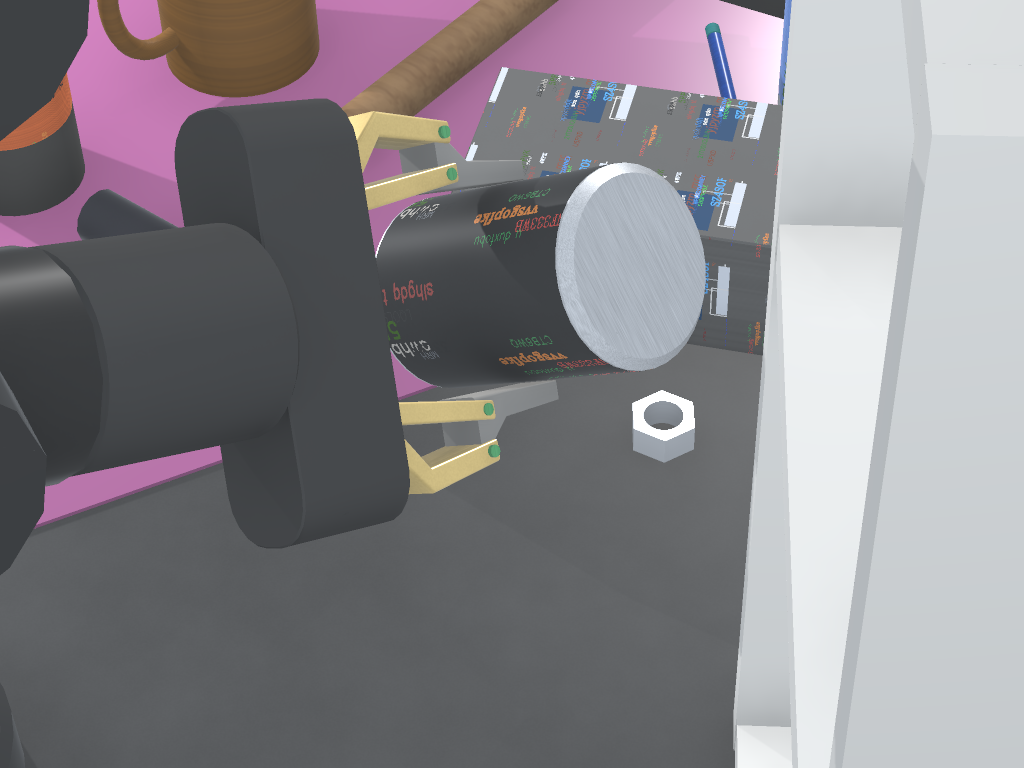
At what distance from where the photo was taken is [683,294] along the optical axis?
0.83 metres

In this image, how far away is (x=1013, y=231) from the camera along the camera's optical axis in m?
0.33

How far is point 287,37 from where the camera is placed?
1133 mm

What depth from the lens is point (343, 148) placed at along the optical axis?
2.533ft

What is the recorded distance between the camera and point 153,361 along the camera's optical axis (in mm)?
700

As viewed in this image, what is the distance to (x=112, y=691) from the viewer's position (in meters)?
0.90

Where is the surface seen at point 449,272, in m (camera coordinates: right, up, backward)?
(-0.023, 0.040, -0.836)

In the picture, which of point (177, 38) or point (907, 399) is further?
point (177, 38)

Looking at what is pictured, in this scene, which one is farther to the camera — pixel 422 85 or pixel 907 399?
pixel 422 85

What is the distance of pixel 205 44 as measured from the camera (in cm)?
112.5

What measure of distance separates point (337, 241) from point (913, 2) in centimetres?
43.2

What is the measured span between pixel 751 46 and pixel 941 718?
785 millimetres

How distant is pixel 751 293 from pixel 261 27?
292 mm

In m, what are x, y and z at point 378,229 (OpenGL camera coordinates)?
(-0.062, 0.072, -1.076)

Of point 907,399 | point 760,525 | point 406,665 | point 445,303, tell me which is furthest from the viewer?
point 406,665

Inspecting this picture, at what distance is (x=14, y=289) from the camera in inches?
26.65

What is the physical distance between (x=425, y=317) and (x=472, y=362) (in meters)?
0.02
